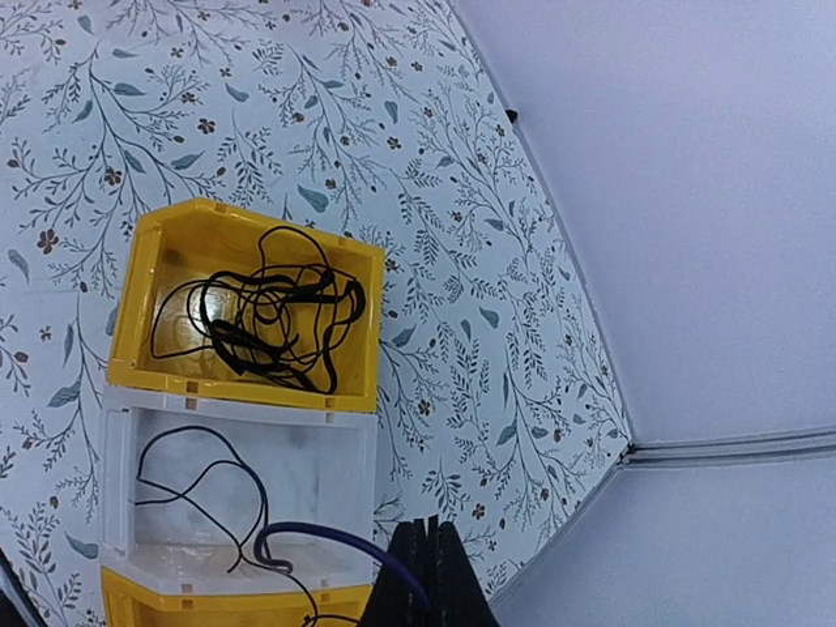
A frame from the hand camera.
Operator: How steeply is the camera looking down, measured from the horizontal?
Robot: 53 degrees
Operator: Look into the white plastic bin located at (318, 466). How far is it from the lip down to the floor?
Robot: 7.6 cm
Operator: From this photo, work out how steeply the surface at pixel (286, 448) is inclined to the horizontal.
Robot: 1 degree
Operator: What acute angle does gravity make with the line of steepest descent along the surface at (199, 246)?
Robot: 5 degrees
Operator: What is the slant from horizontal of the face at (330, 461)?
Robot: 87 degrees
